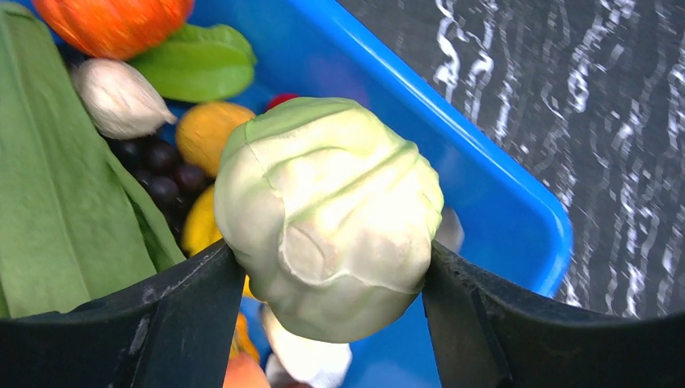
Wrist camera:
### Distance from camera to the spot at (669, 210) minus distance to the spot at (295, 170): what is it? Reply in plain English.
Around 33.9cm deeper.

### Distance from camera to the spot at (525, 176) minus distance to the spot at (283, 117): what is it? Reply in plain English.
Around 11.0cm deeper.

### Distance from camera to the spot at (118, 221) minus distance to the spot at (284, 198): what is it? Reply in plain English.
Around 9.3cm deeper.

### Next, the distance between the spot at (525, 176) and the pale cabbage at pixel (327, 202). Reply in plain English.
Estimated: 17.7cm.

